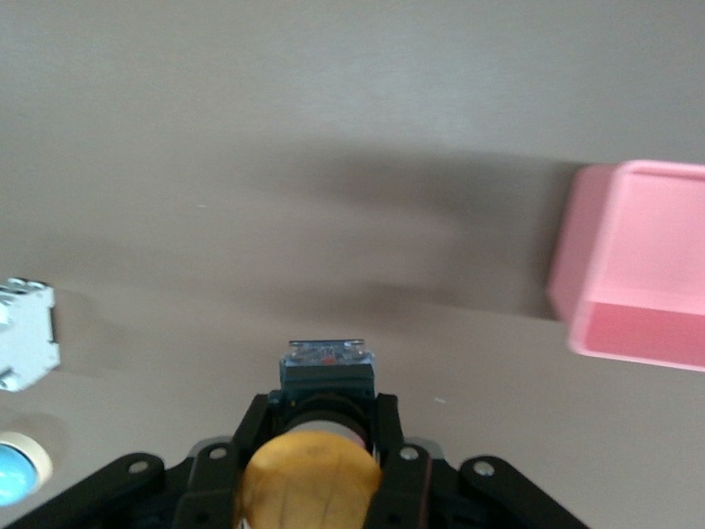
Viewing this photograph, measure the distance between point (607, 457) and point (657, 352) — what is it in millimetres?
143

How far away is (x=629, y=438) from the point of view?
1.095 feet

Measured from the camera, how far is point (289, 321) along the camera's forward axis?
334 mm

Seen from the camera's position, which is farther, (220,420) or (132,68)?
(220,420)

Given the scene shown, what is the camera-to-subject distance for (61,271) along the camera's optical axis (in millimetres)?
343

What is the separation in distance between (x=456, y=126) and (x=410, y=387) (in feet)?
0.655

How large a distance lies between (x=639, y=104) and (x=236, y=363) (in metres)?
0.341

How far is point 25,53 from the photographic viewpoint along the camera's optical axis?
294 mm

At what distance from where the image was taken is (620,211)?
0.924 feet

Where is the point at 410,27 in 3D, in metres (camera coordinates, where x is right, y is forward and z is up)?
(0.034, 0.265, 0.150)

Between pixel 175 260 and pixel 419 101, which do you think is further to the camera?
pixel 175 260

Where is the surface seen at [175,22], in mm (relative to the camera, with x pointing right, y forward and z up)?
(-118, 278, 161)

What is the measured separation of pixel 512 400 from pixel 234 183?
0.886ft

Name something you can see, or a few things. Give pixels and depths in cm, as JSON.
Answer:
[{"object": "yellow button", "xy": [312, 483], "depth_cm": 11.4}]

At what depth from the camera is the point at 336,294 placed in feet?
1.062

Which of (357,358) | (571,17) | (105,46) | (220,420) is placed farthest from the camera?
(220,420)

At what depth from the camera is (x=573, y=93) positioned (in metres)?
0.266

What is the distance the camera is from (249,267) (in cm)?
32.4
